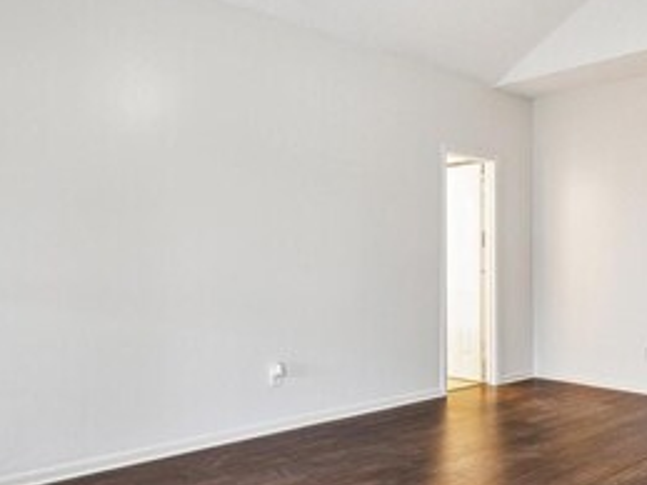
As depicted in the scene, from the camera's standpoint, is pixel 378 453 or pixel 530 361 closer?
pixel 378 453

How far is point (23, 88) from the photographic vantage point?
12.0 feet

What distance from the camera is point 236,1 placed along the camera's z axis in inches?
169

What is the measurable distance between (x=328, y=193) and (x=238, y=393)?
1.52 metres

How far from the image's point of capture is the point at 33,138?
3658mm

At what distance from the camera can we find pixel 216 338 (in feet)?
13.7

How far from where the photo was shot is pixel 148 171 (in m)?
3.99

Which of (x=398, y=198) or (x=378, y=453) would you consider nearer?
(x=378, y=453)

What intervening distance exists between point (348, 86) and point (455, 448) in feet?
8.96

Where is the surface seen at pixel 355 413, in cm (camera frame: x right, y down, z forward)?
(30, 130, 473)

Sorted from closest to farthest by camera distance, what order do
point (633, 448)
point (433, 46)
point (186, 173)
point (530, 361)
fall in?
1. point (633, 448)
2. point (186, 173)
3. point (433, 46)
4. point (530, 361)

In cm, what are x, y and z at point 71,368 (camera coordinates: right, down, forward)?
(-129, 69, 373)

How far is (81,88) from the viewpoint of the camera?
381cm

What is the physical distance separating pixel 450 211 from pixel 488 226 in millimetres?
759

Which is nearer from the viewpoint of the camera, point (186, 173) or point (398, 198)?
point (186, 173)

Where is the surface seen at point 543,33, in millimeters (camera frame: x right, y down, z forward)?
(1861, -1737, 4974)

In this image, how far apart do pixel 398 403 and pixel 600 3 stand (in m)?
3.56

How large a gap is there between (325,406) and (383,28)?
9.21 ft

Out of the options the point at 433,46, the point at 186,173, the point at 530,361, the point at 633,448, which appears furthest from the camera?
the point at 530,361

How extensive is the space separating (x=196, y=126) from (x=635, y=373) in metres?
3.99

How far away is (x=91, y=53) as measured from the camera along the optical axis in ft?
12.6

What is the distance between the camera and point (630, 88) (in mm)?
5058

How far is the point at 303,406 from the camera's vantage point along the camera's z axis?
4503 millimetres
